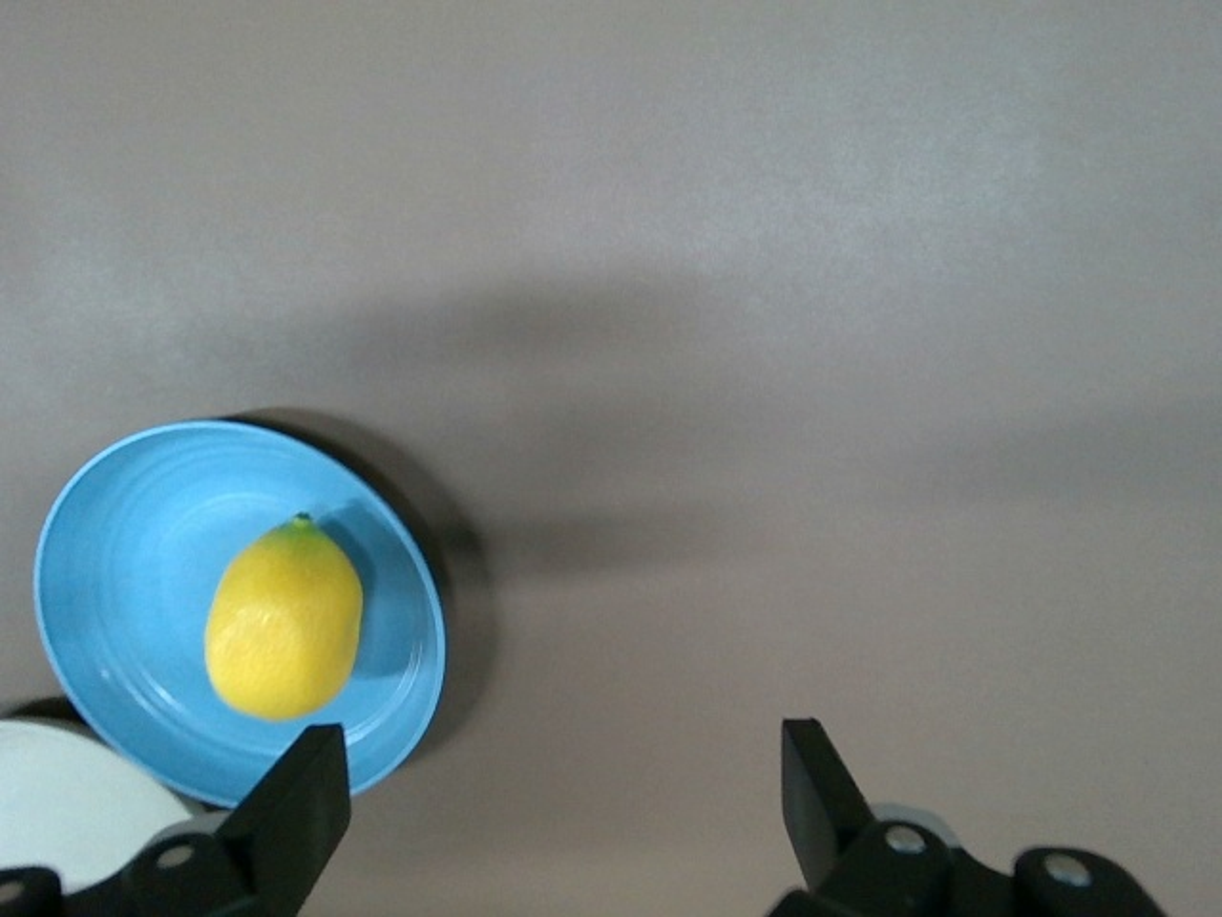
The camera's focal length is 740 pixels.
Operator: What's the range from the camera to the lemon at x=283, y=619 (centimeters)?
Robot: Roughly 30.0 centimeters
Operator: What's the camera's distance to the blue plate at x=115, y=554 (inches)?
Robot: Roughly 13.9 inches
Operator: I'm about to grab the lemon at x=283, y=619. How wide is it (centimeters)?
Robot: Roughly 7.5 centimeters
